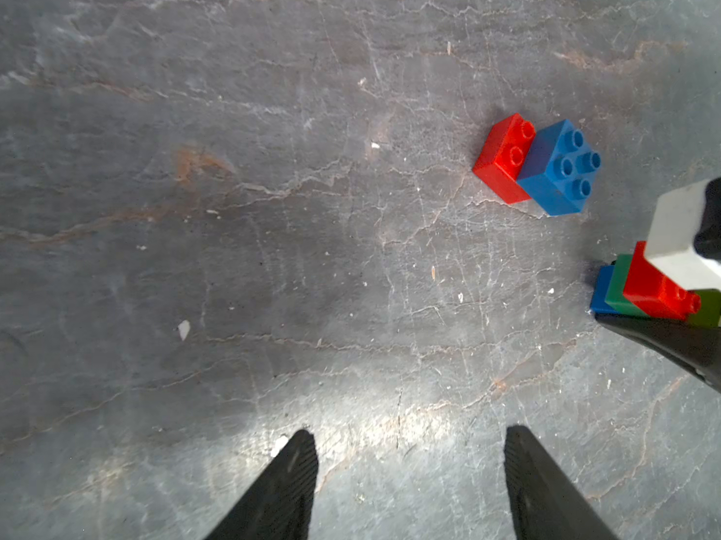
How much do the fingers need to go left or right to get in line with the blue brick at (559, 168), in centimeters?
right 7.3 centimeters
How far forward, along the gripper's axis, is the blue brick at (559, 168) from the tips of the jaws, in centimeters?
approximately 9.7 centimeters
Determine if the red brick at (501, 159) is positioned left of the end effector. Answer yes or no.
no
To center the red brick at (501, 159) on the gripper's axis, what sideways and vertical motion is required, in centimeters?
right 4.9 centimeters, up 5.7 centimeters
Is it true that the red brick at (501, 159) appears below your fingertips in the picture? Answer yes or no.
no
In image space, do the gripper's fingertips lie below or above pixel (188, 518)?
above
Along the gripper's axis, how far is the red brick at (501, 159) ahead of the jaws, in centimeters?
approximately 11.2 centimeters
